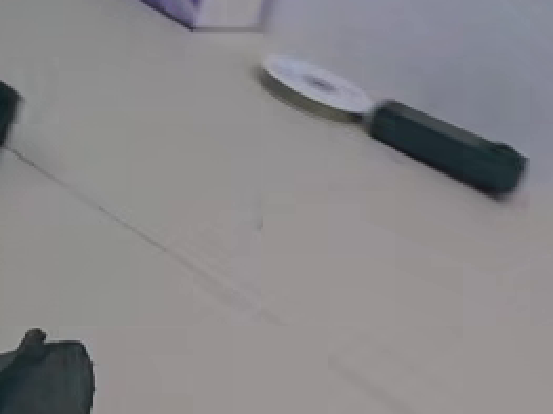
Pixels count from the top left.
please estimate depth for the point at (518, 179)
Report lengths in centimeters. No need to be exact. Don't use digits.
fifty-nine centimetres

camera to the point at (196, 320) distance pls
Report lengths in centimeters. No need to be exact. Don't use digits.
thirty-one centimetres

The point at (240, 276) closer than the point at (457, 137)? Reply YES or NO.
YES

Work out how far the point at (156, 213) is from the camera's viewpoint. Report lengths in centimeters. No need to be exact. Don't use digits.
thirty-eight centimetres

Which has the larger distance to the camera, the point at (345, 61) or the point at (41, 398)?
the point at (345, 61)

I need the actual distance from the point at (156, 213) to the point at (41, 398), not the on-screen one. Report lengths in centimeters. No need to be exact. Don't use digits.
thirty centimetres

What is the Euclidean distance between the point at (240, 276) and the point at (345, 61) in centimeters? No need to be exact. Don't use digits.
forty-one centimetres

